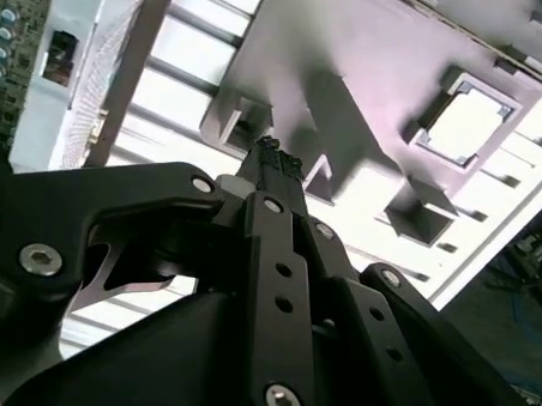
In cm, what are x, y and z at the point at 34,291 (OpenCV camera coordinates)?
(-3.4, 1.3, 6.5)

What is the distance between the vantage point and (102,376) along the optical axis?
62 millimetres

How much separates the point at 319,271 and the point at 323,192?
26.4 centimetres

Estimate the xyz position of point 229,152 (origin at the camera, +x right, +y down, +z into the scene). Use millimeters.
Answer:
(-34, -40, 382)

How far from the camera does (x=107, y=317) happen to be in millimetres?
470

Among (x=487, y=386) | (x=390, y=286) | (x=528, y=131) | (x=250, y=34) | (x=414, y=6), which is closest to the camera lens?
(x=487, y=386)

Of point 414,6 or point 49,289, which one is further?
point 414,6

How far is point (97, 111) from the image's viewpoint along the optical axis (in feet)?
0.975

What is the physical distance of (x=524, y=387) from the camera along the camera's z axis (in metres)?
1.926

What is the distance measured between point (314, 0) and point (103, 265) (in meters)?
0.276

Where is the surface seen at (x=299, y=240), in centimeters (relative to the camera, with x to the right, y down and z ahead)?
(0.7, 0.9, 12.3)

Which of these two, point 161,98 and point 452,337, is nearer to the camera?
point 452,337

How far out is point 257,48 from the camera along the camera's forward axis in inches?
13.16

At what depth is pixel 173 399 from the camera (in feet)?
0.211

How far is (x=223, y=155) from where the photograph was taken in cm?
38.3

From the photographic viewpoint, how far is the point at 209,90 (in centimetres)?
35.2

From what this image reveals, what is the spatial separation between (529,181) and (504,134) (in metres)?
0.061

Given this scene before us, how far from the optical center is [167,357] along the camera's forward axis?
0.070m

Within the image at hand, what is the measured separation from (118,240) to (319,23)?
10.80 inches

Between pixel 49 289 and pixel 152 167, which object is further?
pixel 152 167

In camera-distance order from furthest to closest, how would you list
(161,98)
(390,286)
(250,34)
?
1. (161,98)
2. (250,34)
3. (390,286)

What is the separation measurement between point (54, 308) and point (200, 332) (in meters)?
0.024

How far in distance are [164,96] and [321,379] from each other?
1.000 ft
